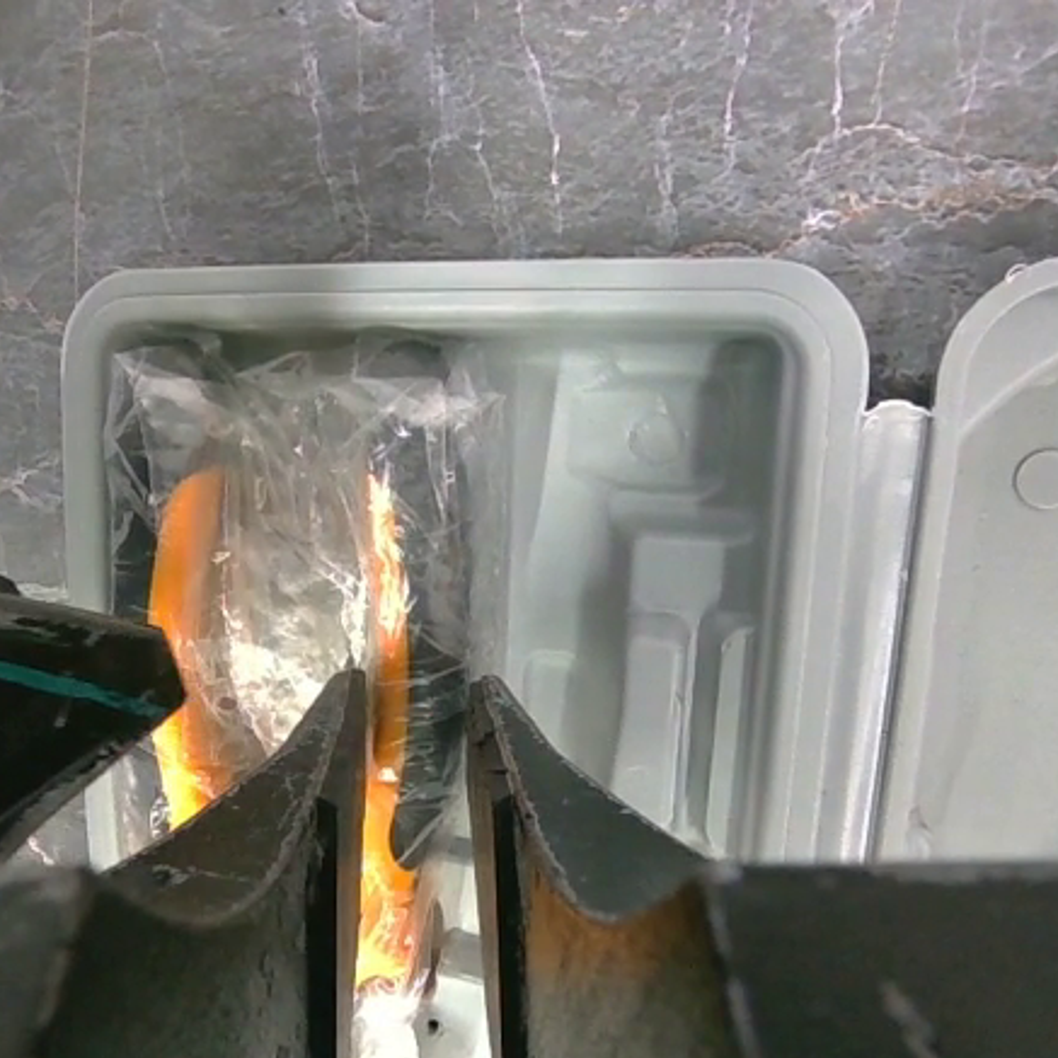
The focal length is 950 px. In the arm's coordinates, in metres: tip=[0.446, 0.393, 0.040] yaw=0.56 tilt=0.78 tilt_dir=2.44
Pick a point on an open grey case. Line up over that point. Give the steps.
Open grey case: at (676, 558)
Going straight down, the gripper lands at: (415, 696)
Error right in the image: about 0.038 m
Error up in the image: about 0.021 m
Image right, in the arm's axes = (cos(yaw), sin(yaw)) = (cos(0.56), sin(0.56)) = (0.847, 0.531)
Image up, in the arm's axes = (-sin(yaw), cos(yaw)) = (-0.531, 0.847)
Move = error right * image right + error up * image up = 0.038 * (0.847, 0.531) + 0.021 * (-0.531, 0.847) = (0.021, 0.038) m
New position = tip + move = (0.446, 0.393) + (0.021, 0.038) = (0.467, 0.431) m
Length of the move = sqrt(0.021^2 + 0.038^2) = 0.043 m
Lined up before moving (within 0.02 m)? 0.043 >= 0.02, so no
